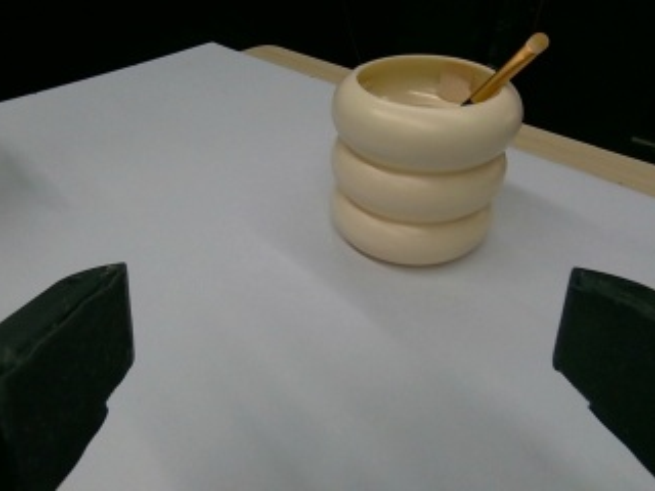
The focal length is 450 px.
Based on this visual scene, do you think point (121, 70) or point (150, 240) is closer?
point (150, 240)

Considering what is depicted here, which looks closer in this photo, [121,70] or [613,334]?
[613,334]

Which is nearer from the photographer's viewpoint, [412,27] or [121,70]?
[121,70]

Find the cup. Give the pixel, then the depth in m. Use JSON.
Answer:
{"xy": [422, 156], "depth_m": 0.221}

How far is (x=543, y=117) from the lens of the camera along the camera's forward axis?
1626 mm

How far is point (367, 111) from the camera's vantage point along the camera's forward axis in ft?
0.74

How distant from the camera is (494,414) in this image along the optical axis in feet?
0.67

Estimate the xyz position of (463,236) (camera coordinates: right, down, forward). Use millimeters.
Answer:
(78, -5, 261)

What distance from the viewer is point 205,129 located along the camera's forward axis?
16.32 inches

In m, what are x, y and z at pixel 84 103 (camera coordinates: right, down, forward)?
(-0.263, -0.154, 0.462)

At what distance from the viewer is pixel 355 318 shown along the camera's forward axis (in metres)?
0.25

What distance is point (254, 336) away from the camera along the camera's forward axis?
235 millimetres

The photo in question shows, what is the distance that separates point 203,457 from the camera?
187 mm

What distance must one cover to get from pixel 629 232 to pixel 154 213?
0.32 meters

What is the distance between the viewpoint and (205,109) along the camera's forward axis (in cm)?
44.8

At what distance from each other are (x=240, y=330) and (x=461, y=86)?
198 mm

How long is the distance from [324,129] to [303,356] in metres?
0.25

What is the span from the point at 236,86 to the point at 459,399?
40.8cm
